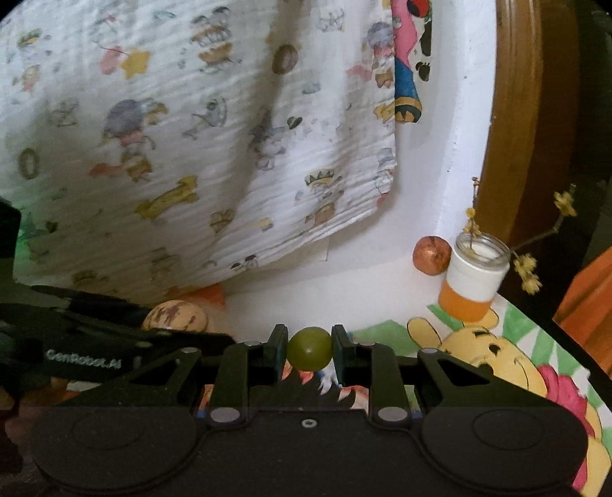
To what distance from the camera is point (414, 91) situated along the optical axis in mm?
331

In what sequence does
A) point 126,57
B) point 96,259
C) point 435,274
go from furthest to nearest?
point 435,274
point 96,259
point 126,57

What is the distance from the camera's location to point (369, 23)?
238 millimetres

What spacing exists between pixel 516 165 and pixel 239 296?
0.438m

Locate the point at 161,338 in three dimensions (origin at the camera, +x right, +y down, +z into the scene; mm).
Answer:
(-71, 36, 122)

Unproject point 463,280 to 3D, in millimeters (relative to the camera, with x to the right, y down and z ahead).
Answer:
(198, 21, 329)

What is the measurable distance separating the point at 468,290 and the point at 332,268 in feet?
0.669

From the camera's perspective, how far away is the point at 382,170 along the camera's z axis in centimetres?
35.1

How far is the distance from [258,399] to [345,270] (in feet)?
0.819

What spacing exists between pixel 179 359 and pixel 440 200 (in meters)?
0.488

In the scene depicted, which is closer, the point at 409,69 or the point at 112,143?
the point at 112,143

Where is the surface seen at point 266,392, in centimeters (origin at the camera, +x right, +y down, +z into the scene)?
(-4.3, 12.9, 26.7)

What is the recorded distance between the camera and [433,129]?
0.379 metres

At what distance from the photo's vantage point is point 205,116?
0.769 feet

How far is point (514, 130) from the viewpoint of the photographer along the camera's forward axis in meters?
0.292

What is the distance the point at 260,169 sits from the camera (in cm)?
30.7

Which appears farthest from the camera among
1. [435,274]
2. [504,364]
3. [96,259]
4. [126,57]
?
[435,274]

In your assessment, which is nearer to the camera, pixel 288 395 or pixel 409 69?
pixel 288 395

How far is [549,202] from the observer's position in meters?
0.370

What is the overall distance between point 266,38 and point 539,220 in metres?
0.500

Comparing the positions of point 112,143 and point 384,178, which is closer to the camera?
point 112,143

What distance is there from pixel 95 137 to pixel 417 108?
405 mm

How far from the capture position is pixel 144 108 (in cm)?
20.6
